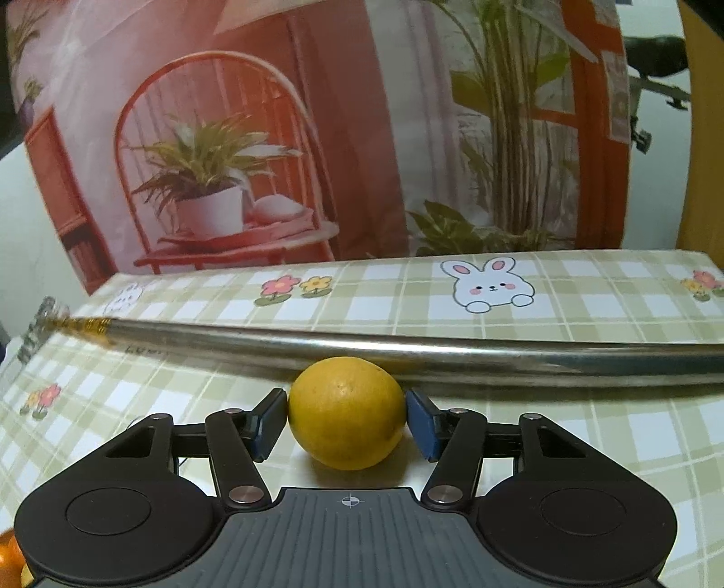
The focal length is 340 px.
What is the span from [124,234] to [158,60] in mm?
387

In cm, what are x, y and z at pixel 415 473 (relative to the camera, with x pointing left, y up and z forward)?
(-3.4, -8.0, 15.9)

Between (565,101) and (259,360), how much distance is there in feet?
1.691

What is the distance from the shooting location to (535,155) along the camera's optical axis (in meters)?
0.401

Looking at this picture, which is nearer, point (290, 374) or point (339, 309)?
point (290, 374)

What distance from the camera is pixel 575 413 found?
158mm

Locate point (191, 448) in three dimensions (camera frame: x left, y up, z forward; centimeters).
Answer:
(4.5, -3.8, 8.4)

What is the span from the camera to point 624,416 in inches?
5.67

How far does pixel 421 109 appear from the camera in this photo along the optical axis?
403mm

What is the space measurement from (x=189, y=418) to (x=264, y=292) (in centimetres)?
16.0

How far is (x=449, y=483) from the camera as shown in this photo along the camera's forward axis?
0.061 m

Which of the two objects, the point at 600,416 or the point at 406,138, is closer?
the point at 600,416

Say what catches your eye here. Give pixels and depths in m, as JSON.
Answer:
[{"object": "steel pole", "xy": [407, 358], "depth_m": 0.191}, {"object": "lemon", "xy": [347, 413], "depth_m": 0.122}]

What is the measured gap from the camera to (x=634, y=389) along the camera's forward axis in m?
0.154

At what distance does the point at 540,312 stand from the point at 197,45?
1.911 ft

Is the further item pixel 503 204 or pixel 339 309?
pixel 503 204

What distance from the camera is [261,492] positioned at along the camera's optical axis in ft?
0.192

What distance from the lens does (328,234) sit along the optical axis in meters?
0.558
